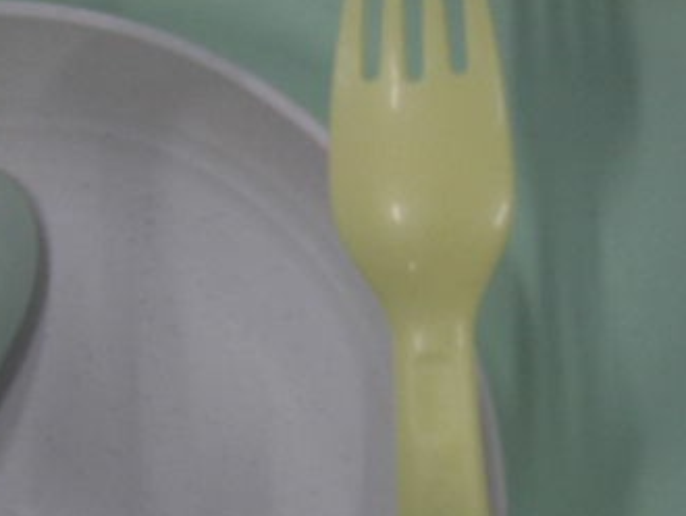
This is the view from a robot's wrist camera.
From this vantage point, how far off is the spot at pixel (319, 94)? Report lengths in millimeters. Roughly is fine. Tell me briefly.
Depth: 208 mm.
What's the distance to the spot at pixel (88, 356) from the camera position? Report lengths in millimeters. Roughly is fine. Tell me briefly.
Depth: 202 mm.
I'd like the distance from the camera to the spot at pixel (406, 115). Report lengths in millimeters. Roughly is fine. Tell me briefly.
Its depth is about 150 mm.
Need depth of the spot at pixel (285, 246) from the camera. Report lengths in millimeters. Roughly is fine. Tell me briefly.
199 mm, roughly.
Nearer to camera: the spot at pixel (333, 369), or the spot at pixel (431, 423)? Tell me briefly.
Closer: the spot at pixel (431, 423)
